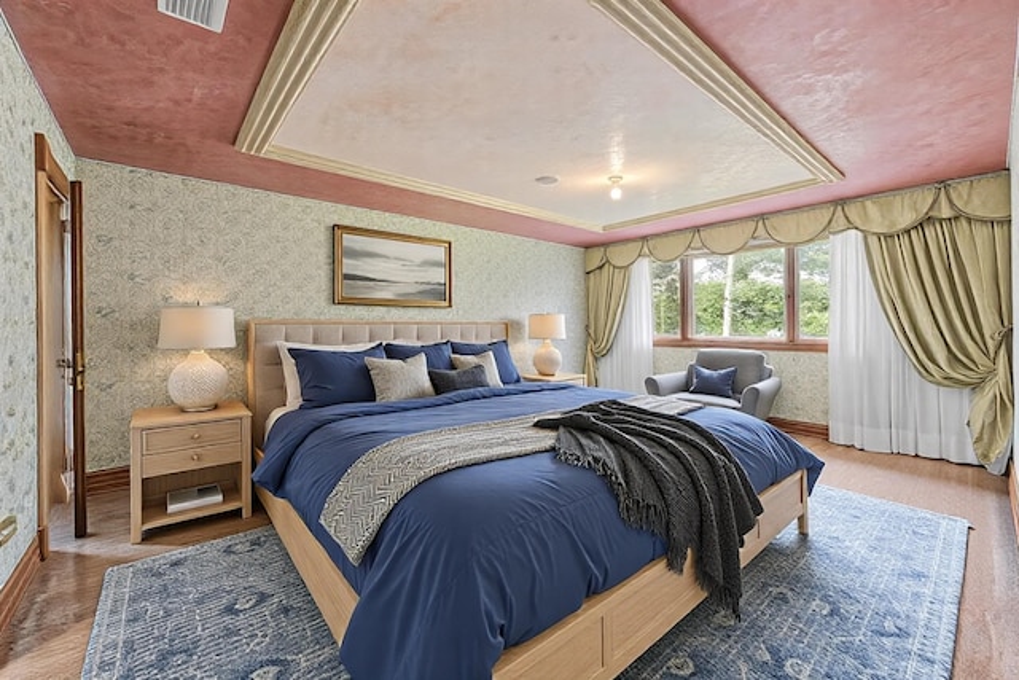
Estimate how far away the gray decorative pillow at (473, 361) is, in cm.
368.8
